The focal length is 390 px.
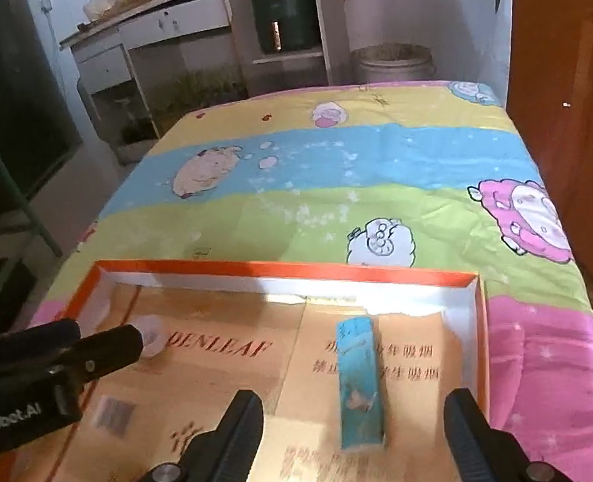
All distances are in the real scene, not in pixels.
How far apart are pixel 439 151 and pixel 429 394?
0.856 ft

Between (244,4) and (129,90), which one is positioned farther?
(129,90)

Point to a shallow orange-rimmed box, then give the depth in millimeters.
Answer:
[285, 271], 247 millimeters

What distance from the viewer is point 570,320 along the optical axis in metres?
0.198

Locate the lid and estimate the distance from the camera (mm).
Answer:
(152,340), 258 mm

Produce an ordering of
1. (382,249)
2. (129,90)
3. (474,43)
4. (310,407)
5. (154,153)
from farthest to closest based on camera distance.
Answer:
(129,90)
(474,43)
(154,153)
(382,249)
(310,407)

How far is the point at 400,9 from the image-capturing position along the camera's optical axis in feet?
4.802

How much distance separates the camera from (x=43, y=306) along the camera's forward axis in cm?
34.3

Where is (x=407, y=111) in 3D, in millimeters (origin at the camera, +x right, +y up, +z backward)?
(131, 164, -445)

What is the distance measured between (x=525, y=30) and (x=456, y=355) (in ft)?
1.769

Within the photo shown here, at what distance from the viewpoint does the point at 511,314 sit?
21.1 cm

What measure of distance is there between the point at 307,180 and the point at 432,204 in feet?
0.405

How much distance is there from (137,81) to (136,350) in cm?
165.0

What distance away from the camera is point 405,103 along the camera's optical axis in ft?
1.518

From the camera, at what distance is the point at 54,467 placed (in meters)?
0.196

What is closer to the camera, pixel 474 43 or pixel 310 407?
pixel 310 407

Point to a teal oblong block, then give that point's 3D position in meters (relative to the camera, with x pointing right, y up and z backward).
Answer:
[360, 383], at (0.033, -0.075, -0.192)

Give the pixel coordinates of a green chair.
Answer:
[25,207]

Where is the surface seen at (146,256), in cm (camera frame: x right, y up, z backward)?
(-14.2, -1.1, -34.6)

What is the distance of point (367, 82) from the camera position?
134.2cm

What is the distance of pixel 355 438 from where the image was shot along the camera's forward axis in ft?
0.560
